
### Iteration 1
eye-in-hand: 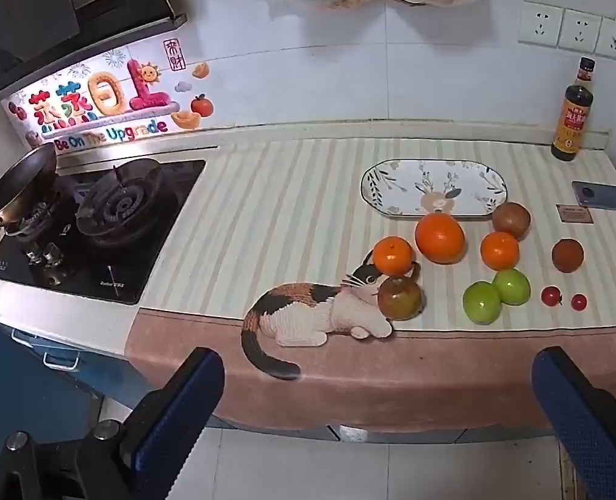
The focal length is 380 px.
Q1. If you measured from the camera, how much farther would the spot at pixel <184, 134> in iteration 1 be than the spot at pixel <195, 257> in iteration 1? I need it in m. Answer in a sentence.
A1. The spot at pixel <184, 134> in iteration 1 sits deeper in the scene than the spot at pixel <195, 257> in iteration 1, by 0.228 meters.


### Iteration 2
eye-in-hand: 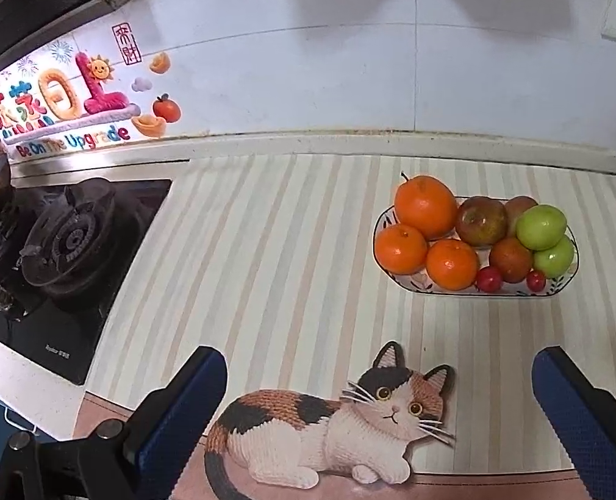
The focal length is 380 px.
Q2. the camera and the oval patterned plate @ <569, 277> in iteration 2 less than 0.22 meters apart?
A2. No.


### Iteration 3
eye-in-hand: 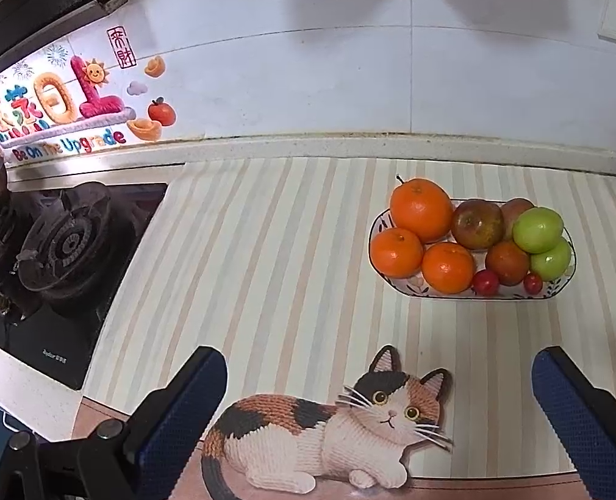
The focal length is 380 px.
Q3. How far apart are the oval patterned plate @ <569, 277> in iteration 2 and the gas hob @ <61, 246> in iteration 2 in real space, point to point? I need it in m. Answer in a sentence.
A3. The vector from the oval patterned plate @ <569, 277> in iteration 2 to the gas hob @ <61, 246> in iteration 2 has a length of 0.842 meters.

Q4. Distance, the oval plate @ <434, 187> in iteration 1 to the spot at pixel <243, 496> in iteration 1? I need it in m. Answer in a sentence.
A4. The 3D distance between the oval plate @ <434, 187> in iteration 1 and the spot at pixel <243, 496> in iteration 1 comes to 1.157 meters.

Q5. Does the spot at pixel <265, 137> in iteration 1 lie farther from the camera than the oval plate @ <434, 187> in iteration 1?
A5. Yes.

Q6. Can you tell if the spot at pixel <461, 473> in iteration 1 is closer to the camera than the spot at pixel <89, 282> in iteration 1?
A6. No.

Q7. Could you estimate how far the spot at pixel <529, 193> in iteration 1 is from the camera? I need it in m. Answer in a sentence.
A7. The z-distance from the camera to the spot at pixel <529, 193> in iteration 1 is 0.647 meters.

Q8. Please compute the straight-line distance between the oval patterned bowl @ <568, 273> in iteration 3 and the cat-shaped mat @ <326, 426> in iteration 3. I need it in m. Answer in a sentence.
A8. The oval patterned bowl @ <568, 273> in iteration 3 and the cat-shaped mat @ <326, 426> in iteration 3 sit about 0.350 meters from each other.

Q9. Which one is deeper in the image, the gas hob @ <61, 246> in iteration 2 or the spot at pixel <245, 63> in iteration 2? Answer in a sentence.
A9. Comparing the spot at pixel <245, 63> in iteration 2 with the gas hob @ <61, 246> in iteration 2, the object at greater depth is the gas hob @ <61, 246> in iteration 2.

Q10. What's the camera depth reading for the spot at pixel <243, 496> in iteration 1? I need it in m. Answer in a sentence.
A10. The spot at pixel <243, 496> in iteration 1 appears at a camera distance of 1.079 meters.

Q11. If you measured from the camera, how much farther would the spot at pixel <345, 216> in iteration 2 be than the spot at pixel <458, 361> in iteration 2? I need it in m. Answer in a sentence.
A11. The spot at pixel <345, 216> in iteration 2 sits deeper in the scene than the spot at pixel <458, 361> in iteration 2, by 0.160 meters.

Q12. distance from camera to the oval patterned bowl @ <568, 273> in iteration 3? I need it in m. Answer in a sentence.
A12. Seen from the camera, the oval patterned bowl @ <568, 273> in iteration 3 lies at a depth of 0.390 meters.

